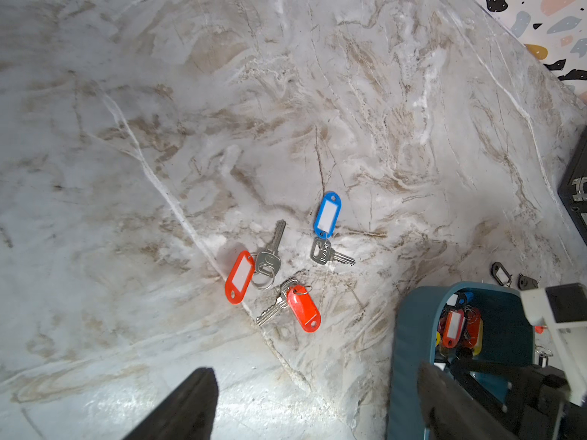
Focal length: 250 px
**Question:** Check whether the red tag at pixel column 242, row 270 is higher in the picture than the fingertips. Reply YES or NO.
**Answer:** YES

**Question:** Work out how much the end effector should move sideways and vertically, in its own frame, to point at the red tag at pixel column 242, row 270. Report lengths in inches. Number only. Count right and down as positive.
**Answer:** -2.5, 1.4

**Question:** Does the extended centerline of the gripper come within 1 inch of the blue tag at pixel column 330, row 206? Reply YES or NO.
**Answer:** YES

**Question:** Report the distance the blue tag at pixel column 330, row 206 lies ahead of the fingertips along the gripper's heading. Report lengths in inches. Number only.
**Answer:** 7.3

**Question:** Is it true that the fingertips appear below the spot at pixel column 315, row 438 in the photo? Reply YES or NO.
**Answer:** NO

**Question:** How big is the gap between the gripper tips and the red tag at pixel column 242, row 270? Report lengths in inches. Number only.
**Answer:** 5.4

